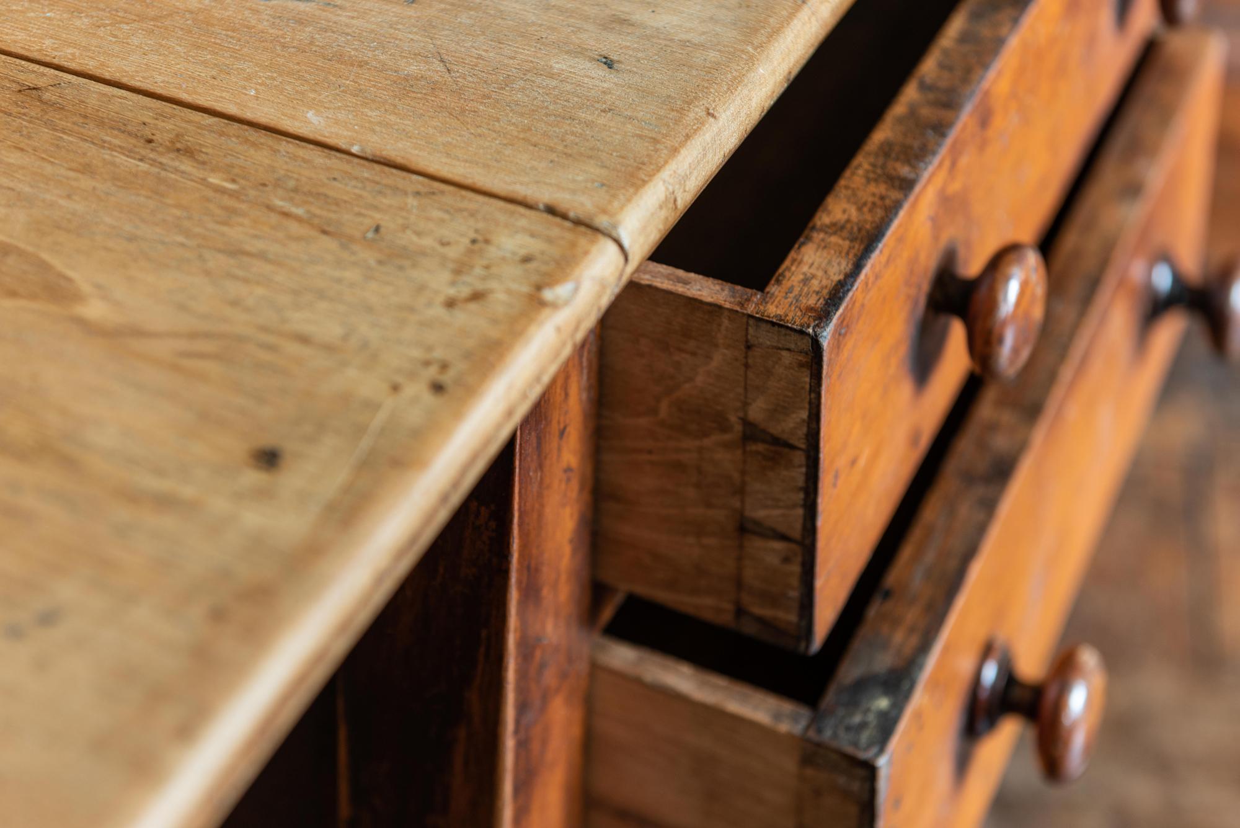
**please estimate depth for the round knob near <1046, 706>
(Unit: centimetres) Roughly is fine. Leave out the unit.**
60

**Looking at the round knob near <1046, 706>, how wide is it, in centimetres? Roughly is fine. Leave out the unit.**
4

